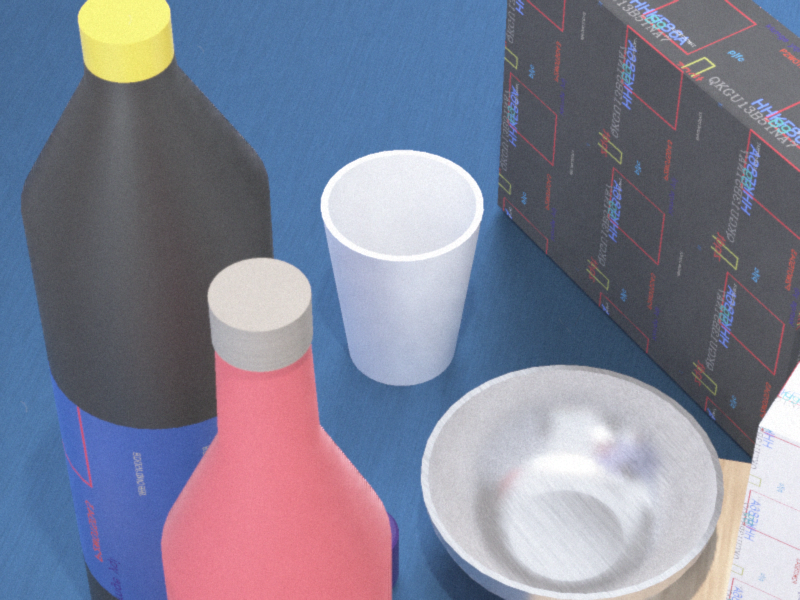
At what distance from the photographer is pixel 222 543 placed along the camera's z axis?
0.639 meters

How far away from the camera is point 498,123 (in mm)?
1104

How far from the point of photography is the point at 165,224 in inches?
27.06

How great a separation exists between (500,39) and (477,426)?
0.318 meters

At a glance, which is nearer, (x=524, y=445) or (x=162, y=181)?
(x=162, y=181)

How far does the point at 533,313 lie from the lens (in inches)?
39.53

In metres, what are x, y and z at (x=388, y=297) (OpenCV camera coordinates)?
(-0.005, -0.001, 0.917)

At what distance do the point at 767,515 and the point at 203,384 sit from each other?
0.685 feet

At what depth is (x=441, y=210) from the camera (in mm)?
957

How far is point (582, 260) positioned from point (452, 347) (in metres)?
0.082

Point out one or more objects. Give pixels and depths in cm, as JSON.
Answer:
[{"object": "cup", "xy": [402, 292], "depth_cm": 91.3}]

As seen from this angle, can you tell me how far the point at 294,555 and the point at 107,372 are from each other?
12.8 cm

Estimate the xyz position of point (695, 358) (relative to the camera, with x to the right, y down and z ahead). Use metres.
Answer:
(0.137, 0.027, 0.944)

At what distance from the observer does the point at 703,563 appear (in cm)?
89.4

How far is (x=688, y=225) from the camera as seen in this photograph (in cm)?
90.2

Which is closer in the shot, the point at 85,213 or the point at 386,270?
the point at 85,213

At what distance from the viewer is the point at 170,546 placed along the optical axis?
662 millimetres

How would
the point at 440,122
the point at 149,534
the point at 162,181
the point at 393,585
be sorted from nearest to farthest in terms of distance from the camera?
the point at 162,181
the point at 149,534
the point at 393,585
the point at 440,122
